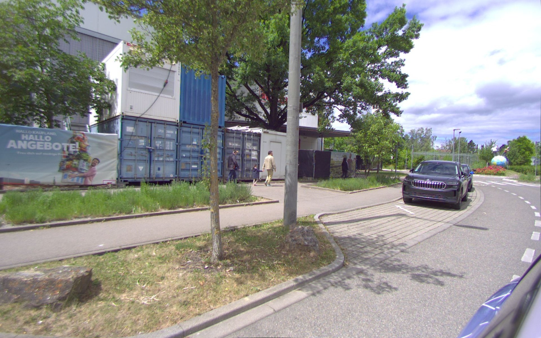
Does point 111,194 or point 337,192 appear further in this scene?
point 337,192

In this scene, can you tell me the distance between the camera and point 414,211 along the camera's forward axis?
8609mm

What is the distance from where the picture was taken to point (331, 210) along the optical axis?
7.93 m

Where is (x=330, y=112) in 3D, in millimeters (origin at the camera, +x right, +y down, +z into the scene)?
(3954, -3194, 17534)

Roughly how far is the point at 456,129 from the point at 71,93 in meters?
34.5

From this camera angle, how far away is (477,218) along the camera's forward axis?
26.3 feet

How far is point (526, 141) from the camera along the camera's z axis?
6518 centimetres

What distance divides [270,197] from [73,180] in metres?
7.08

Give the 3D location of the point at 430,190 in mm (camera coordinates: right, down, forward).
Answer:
(5634, 807, 9600)

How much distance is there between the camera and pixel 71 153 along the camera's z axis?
9.95 metres

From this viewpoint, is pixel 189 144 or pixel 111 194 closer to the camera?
pixel 111 194

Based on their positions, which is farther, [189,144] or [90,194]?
[189,144]

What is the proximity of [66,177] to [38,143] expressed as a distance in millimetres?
1351

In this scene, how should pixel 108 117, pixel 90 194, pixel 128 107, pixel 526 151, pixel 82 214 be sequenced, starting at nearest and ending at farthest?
1. pixel 82 214
2. pixel 90 194
3. pixel 128 107
4. pixel 108 117
5. pixel 526 151

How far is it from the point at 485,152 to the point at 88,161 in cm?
7057

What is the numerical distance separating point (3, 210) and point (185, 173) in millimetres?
7642

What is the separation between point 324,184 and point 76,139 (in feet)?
34.1

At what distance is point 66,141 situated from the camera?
984 centimetres

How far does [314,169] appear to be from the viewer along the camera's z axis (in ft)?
61.7

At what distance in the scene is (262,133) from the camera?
628 inches

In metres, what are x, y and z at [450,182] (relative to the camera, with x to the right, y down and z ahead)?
(6.16, 0.54, 9.39)

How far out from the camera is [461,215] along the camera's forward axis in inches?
324

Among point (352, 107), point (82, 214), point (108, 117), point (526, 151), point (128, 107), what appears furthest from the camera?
point (526, 151)
